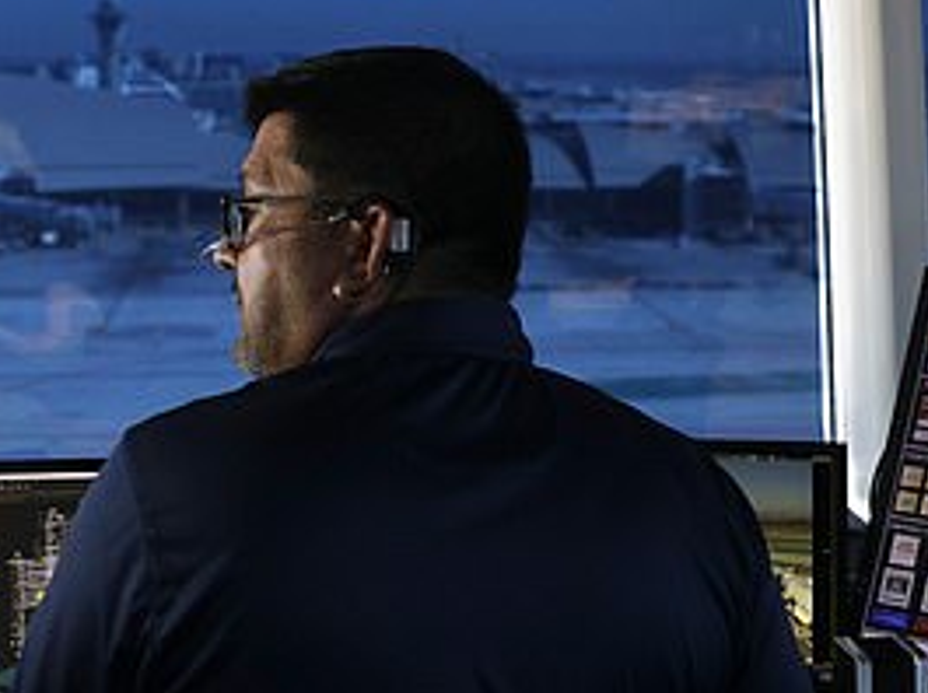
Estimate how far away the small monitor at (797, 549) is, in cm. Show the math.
Edges: (713, 440), (825, 678)
Physical size ≈ 39.0 cm
Size in the image = √((825 - 713)² + (678 - 440)²) = 263 px
Focal length ≈ 1780 px
Distance = focal length · physical size / size in the image = 1780 · 39.0 / 263 = 264.0 cm
